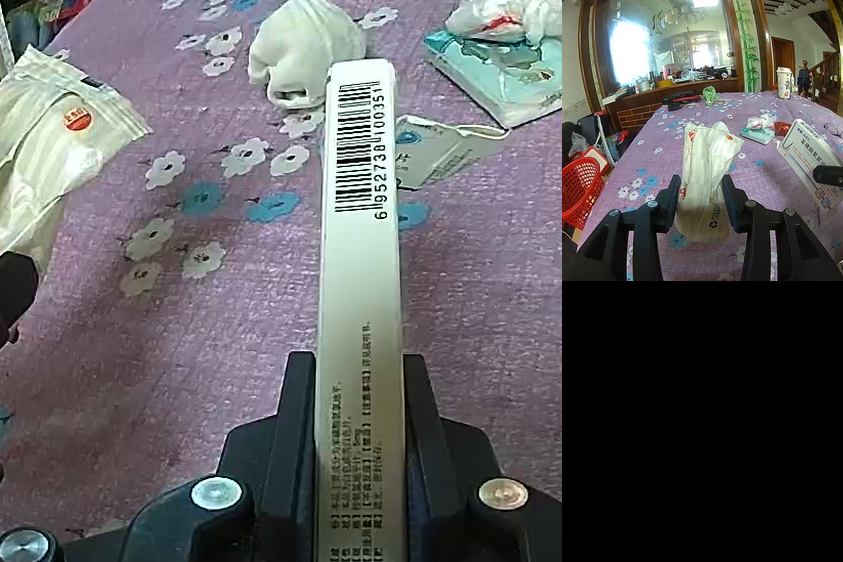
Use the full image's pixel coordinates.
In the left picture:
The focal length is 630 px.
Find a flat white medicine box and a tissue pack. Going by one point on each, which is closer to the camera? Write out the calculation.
Flat white medicine box: at (356, 239), depth ≈ 11.3 cm
Tissue pack: at (508, 76), depth ≈ 28.2 cm
Depths: 11.3 < 28.2
Closer: flat white medicine box
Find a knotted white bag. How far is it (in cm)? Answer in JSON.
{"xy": [538, 4], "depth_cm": 28.1}
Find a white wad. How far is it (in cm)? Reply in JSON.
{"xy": [303, 50], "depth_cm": 29.6}
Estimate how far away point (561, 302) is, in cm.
21.7
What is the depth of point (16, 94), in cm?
17.8
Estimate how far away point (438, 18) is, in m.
0.368
